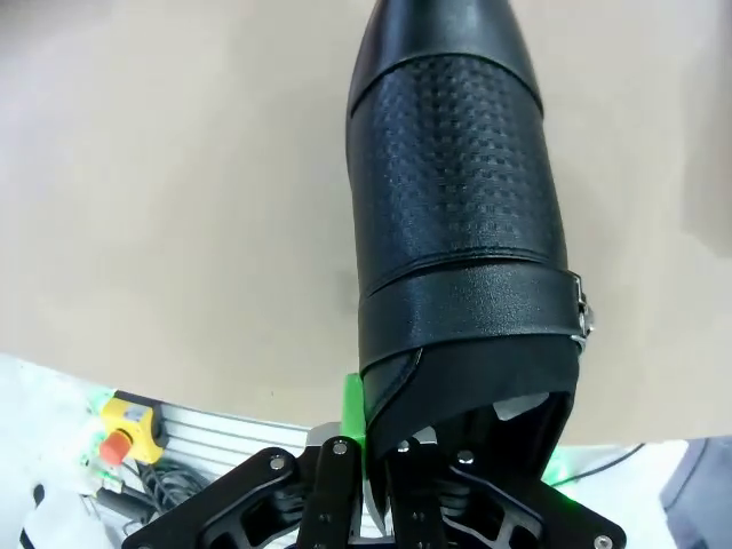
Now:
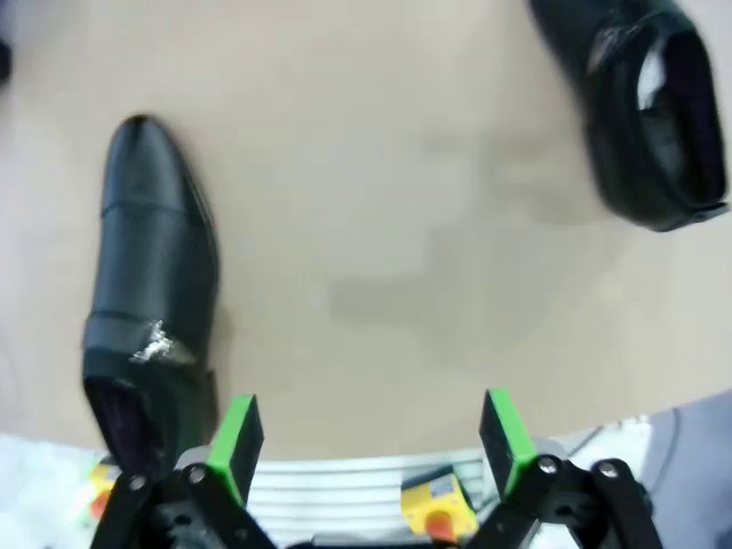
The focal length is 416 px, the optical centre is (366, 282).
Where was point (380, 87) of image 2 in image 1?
[626, 76]
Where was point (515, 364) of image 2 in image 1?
[651, 373]
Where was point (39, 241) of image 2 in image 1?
[131, 128]
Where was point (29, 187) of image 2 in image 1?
[132, 55]
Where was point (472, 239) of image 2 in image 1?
[661, 250]
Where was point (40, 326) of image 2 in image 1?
[104, 237]
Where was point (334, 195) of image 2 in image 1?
[561, 168]
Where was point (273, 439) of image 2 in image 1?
hidden
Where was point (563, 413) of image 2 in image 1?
[665, 424]
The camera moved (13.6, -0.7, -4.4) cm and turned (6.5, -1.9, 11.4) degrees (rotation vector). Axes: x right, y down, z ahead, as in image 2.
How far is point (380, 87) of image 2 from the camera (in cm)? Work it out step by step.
In image 1: (626, 76)
Lens distortion: too large to triangulate
Estimated depth ≈ 25.8 cm
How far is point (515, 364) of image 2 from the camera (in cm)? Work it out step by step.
In image 1: (651, 373)
Lens distortion: too large to triangulate
Estimated depth ≈ 30.1 cm
